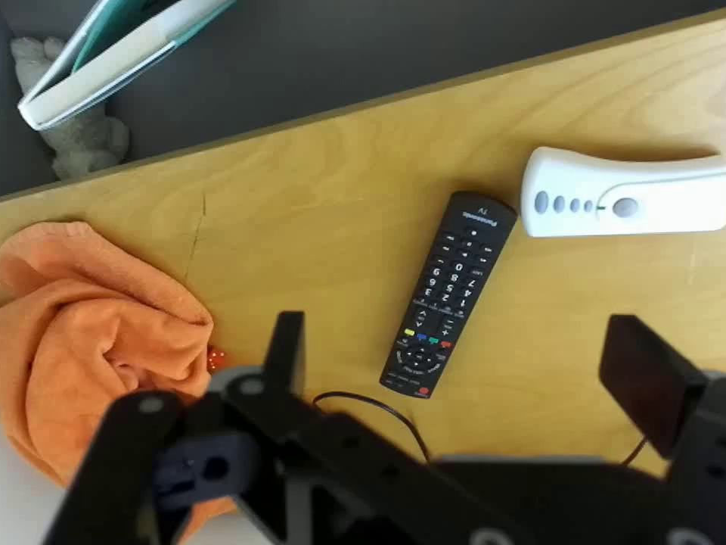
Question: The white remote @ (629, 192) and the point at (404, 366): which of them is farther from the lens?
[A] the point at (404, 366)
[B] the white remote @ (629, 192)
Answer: A

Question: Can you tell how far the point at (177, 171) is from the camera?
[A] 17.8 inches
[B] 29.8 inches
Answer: A

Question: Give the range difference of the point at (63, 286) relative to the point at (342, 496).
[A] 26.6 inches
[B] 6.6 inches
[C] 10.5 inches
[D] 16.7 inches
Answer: D

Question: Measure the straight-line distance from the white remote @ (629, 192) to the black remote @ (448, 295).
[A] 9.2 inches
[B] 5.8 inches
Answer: B

